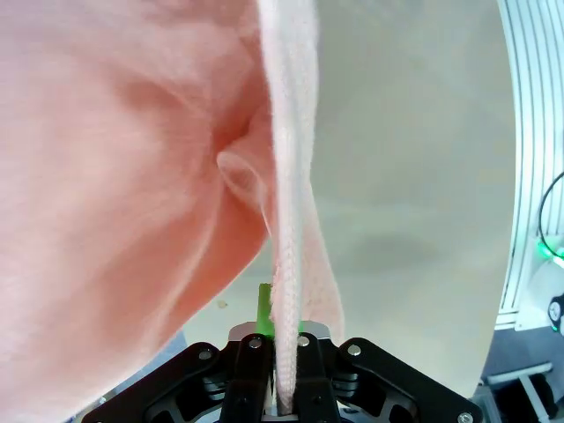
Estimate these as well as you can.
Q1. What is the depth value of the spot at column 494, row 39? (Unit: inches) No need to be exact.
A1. 13 inches.

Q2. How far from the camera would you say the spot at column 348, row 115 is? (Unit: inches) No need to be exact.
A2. 17 inches.

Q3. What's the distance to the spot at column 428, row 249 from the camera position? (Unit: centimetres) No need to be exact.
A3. 45 centimetres.

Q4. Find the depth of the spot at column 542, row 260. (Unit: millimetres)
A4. 529 millimetres.

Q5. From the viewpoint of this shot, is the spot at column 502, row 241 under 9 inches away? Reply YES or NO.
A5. NO.

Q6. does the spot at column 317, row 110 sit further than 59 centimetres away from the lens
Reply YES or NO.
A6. NO.

